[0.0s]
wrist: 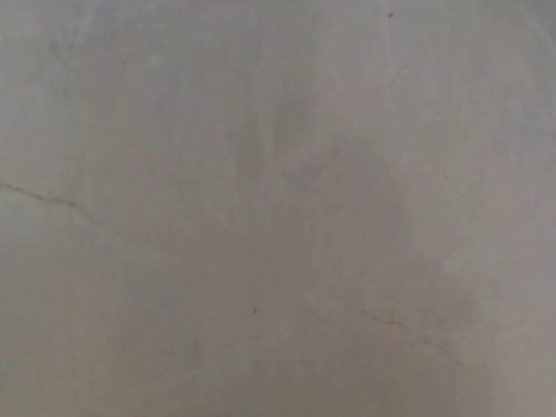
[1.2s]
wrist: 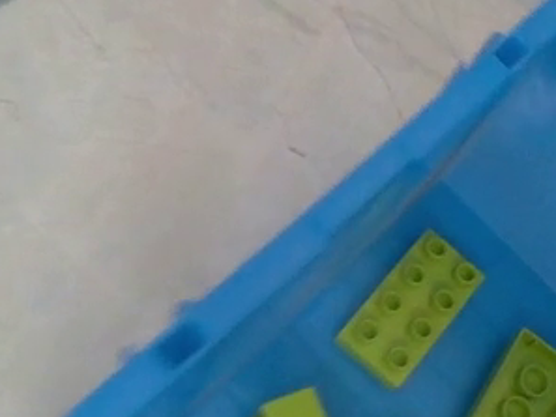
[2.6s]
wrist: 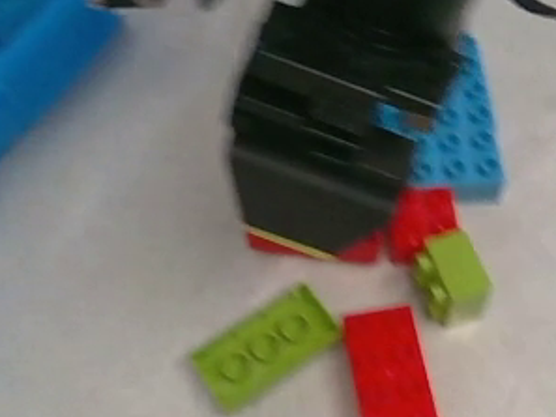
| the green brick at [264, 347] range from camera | 13.0 in |
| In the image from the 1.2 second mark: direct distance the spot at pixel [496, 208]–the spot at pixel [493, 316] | 1.8 in |
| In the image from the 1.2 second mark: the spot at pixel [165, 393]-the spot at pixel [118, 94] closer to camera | the spot at pixel [165, 393] |
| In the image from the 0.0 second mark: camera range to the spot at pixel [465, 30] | 3.3 in |
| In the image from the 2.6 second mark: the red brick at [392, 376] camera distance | 12.2 in |
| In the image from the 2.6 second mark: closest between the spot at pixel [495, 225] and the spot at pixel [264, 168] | the spot at pixel [264, 168] |
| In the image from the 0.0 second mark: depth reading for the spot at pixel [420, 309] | 3.5 in |
